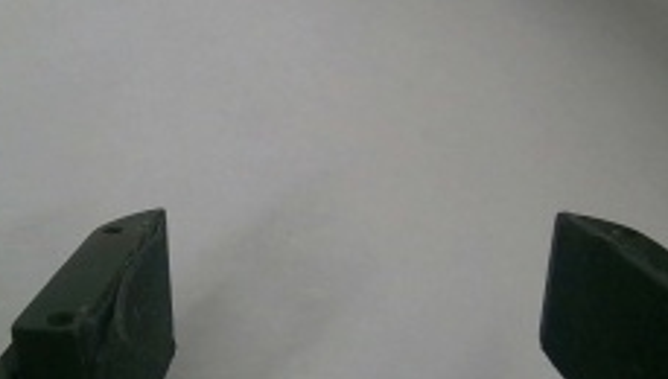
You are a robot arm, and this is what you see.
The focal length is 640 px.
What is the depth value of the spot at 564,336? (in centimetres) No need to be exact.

Depth: 10 centimetres.

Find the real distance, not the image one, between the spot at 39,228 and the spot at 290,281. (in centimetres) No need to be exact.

It's about 6 centimetres.

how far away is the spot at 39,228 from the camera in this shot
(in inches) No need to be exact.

Close to 5 inches.

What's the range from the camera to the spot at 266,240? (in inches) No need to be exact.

Roughly 6 inches.

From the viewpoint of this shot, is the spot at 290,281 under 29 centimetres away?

Yep.

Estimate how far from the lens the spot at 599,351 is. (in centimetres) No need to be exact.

Roughly 9 centimetres from the viewpoint.

